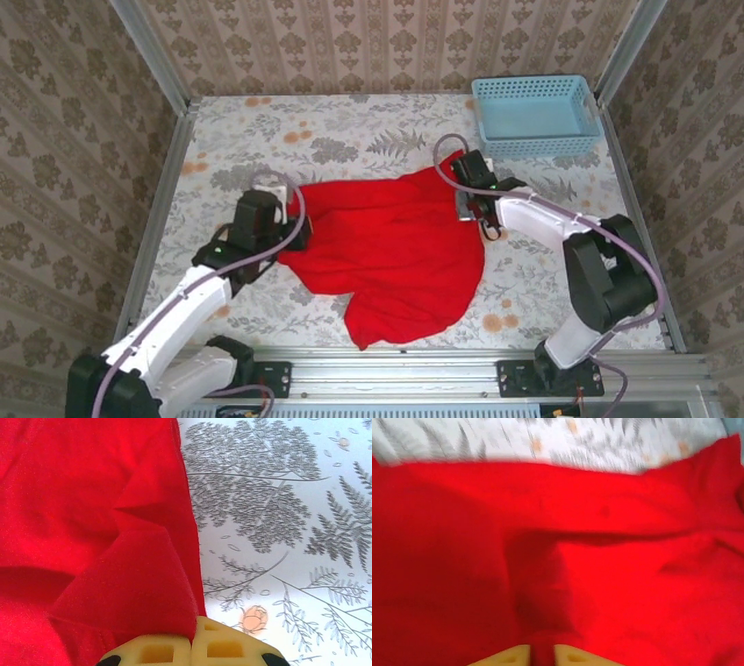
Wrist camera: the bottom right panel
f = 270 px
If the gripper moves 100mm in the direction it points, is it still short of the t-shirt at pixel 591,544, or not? yes
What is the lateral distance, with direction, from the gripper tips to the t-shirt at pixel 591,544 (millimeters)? That's 50mm right.
